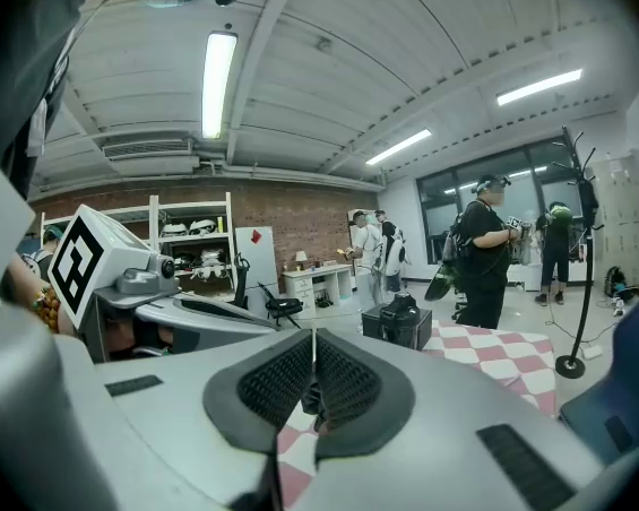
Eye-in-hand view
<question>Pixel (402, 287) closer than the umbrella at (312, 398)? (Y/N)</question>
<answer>N</answer>
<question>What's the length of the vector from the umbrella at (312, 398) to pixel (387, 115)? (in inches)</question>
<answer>The distance separating the umbrella at (312, 398) and pixel (387, 115) is roughly 122.9 inches.</answer>
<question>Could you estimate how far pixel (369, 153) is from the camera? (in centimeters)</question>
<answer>The camera is separated from pixel (369, 153) by 317.4 centimeters.</answer>
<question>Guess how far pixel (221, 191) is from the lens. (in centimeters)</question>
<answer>In camera coordinates, pixel (221, 191) has a depth of 273.5 centimeters.</answer>
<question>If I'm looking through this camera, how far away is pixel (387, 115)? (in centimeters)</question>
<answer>The estimated depth of pixel (387, 115) from the camera is 202.2 centimeters.</answer>
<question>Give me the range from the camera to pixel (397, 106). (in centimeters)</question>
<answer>From the viewpoint of this photo, pixel (397, 106) is 180.9 centimeters away.</answer>
